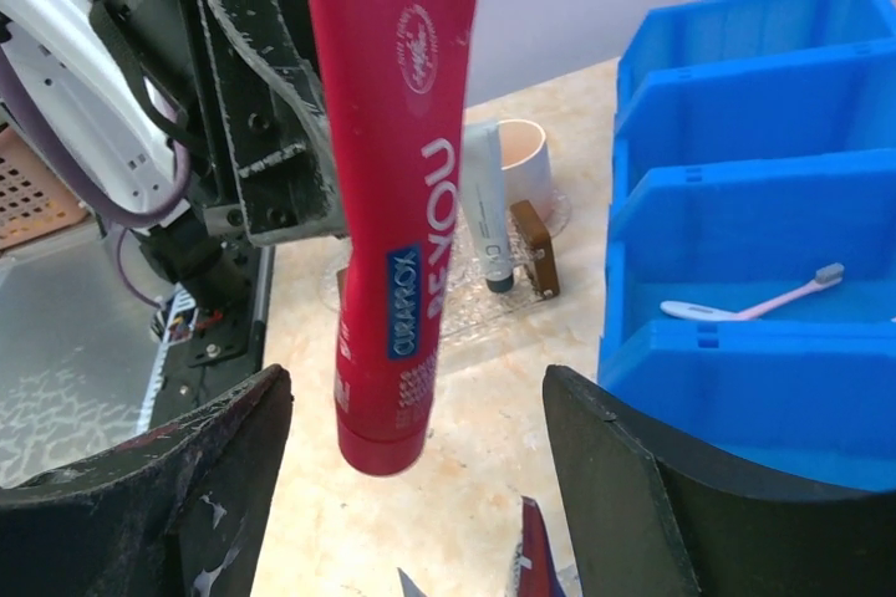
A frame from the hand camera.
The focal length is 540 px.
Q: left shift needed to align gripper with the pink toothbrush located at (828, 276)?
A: No
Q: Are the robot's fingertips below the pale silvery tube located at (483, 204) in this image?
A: Yes.
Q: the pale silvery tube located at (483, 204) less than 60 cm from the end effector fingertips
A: Yes
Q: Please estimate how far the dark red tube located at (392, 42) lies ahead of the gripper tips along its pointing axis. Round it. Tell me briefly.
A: Looks like 1 cm.
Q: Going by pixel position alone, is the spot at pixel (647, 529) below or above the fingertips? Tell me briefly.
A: The spot at pixel (647, 529) appears below the fingertips in the photo.
